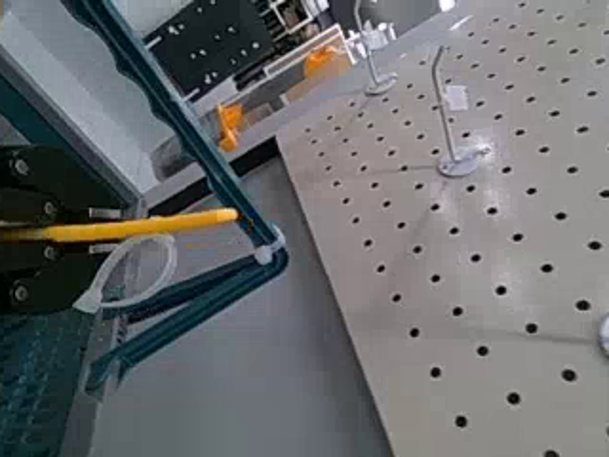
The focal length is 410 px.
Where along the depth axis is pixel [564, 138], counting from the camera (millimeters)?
Close to 306 mm.
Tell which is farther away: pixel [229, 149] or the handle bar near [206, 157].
Probably pixel [229, 149].
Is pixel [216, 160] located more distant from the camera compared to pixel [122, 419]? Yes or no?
no
